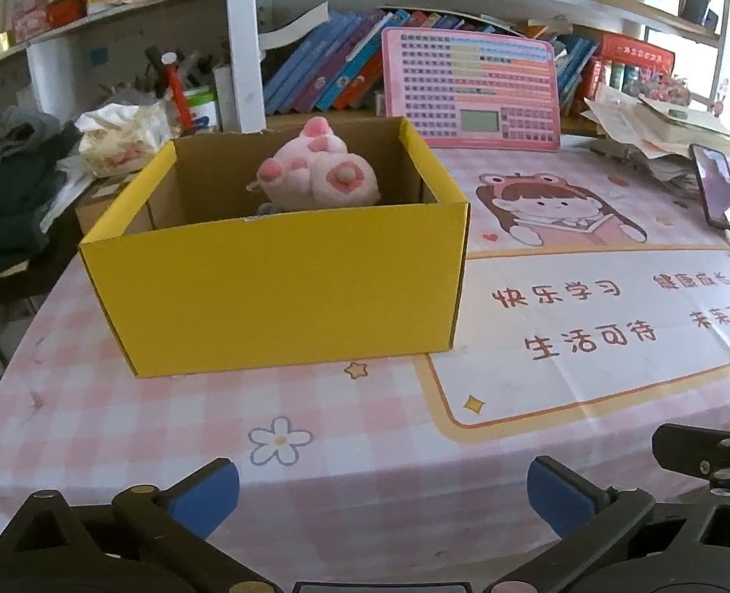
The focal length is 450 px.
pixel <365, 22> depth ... 0.684 meters.
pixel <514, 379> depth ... 0.302 meters.
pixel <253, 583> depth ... 0.058 meters.
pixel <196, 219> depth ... 0.459 meters.
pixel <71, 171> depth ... 0.550 meters.
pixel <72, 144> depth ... 0.578 meters.
